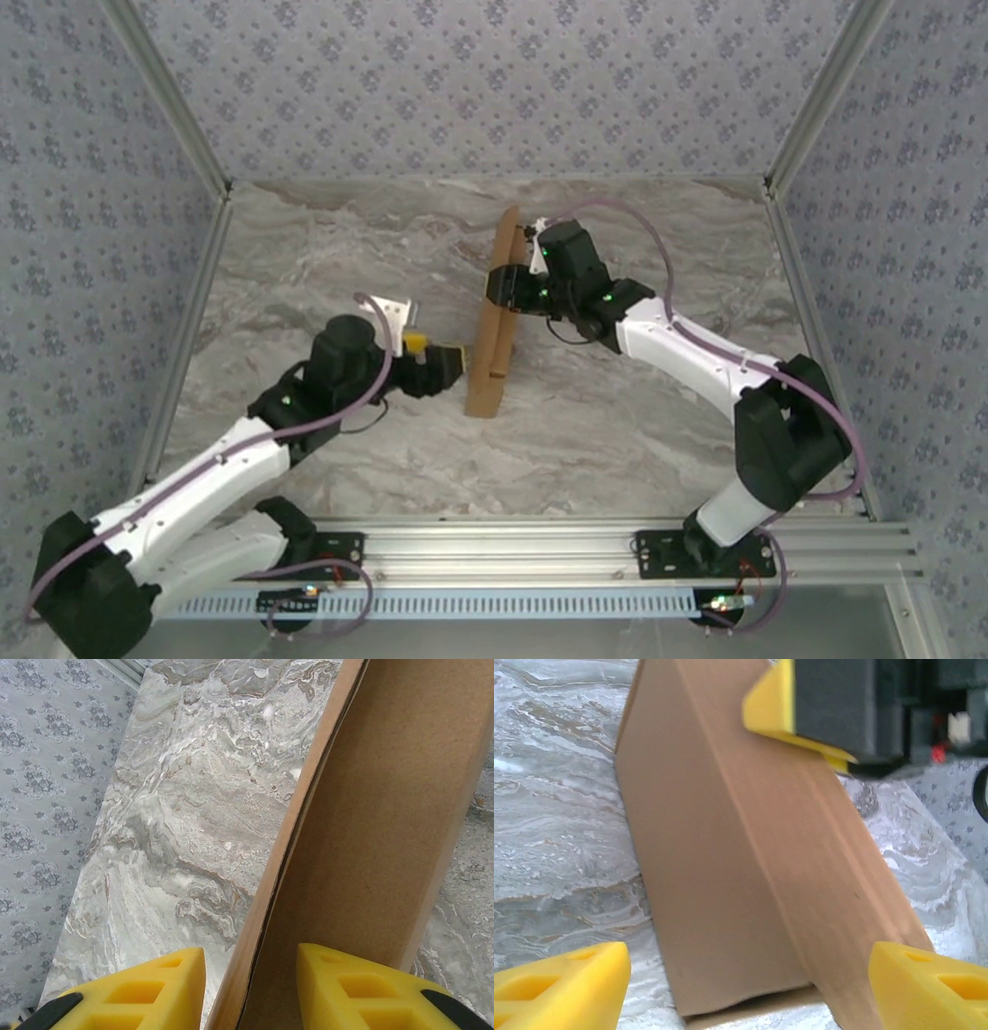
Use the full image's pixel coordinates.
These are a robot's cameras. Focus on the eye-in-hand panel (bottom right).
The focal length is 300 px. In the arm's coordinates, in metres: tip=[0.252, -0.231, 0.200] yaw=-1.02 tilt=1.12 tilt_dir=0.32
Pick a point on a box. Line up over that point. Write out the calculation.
Box: at (725, 852)
Going straight down, the gripper lands at: (644, 1019)
Offset right in the image ≈ 0.008 m
Offset up in the image ≈ 0.070 m
Image right, in the arm's axes = (cos(yaw), sin(yaw)) = (cos(-1.02), sin(-1.02)) = (0.523, -0.852)
Image up, in the arm's axes = (-sin(yaw), cos(yaw)) = (0.852, 0.523)
Move = offset right * image right + offset up * image up = 0.008 * (0.523, -0.852) + 0.070 * (0.852, 0.523) = (0.064, 0.030) m
Target = tip + move = (0.252, -0.231) + (0.064, 0.030) = (0.316, -0.201) m
Length of the move = sqrt(0.064^2 + 0.030^2) = 0.071 m
Lined up before moving (within 0.02 m)? 0.071 >= 0.02, so no
